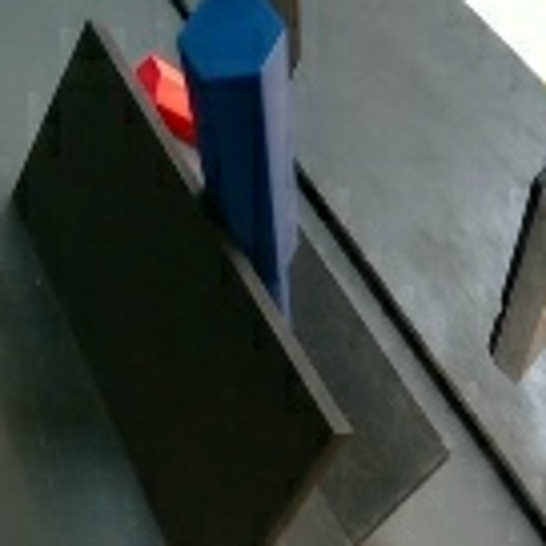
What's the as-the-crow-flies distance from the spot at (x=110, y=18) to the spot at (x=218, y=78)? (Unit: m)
0.286
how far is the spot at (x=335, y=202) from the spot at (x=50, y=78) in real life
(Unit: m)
0.193
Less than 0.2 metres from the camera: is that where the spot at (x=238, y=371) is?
yes
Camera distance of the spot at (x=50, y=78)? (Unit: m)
0.278
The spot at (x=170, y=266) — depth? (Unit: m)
0.158
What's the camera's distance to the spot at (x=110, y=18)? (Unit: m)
0.389
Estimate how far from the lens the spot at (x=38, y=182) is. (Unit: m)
0.195
